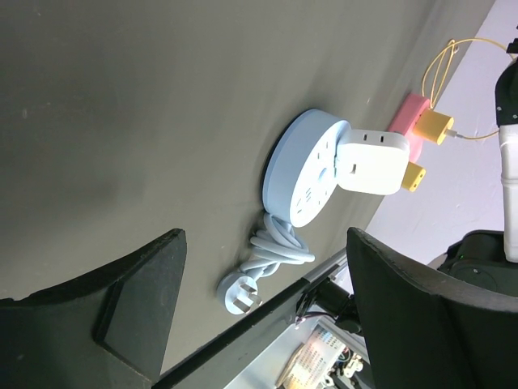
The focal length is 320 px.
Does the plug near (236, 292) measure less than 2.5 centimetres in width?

no

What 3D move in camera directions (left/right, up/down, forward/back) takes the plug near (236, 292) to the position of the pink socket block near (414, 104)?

right 26.0 centimetres, up 22.8 centimetres, forward 20.0 centimetres

